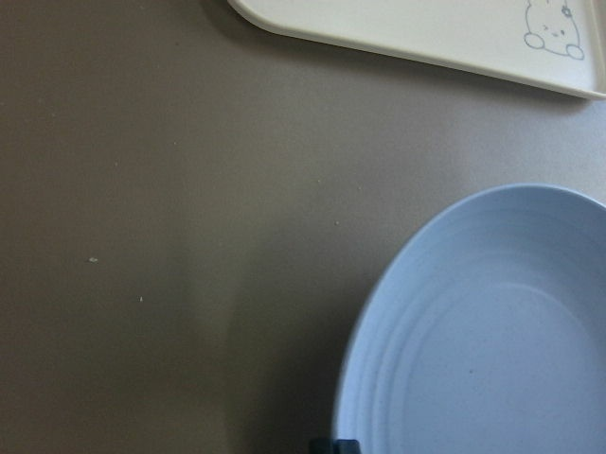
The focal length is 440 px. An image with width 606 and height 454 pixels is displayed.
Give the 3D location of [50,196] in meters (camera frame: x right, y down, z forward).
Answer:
(-0.103, -0.014, 0.180)

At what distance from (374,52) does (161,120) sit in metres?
0.128

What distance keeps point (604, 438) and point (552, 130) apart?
0.622ft

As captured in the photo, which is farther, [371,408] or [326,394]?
[326,394]

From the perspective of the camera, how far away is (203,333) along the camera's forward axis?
19.2 centimetres

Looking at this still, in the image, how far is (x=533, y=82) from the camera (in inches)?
11.58

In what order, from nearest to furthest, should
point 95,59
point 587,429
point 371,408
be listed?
point 371,408, point 95,59, point 587,429

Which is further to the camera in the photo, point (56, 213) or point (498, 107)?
point (498, 107)

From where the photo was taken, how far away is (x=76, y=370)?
0.172m

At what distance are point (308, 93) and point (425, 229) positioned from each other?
0.345ft

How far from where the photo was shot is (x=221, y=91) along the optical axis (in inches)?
8.52

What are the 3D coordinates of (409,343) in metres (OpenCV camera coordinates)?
(0.045, 0.048, 0.187)

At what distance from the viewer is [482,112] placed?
277 millimetres

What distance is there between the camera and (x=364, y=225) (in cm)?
23.2

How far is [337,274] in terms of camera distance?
0.724 ft

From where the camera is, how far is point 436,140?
0.260 meters

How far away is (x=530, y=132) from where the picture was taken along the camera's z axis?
29.0 cm

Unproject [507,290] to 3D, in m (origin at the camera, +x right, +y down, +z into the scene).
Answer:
(0.099, 0.030, 0.214)

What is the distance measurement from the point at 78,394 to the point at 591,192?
12.81 inches

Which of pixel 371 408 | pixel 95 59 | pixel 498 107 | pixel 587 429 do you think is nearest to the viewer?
pixel 371 408

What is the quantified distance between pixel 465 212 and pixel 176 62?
0.150 meters

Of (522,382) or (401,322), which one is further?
(522,382)

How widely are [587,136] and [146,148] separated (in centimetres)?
29.5
